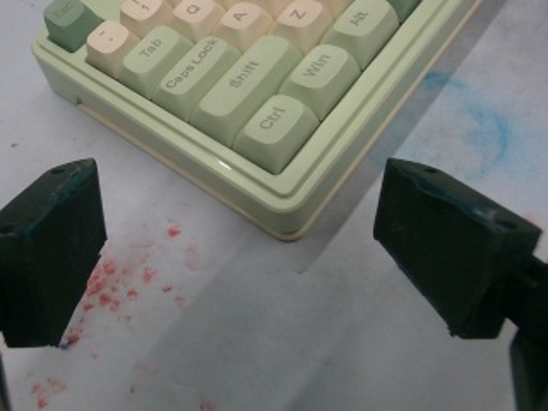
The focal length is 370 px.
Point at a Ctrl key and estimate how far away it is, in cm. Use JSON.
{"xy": [283, 124], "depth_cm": 11.0}
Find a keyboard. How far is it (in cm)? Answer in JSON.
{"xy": [254, 89], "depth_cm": 11.8}
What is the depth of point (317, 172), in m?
0.111
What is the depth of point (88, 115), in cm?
17.5
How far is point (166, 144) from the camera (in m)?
0.129
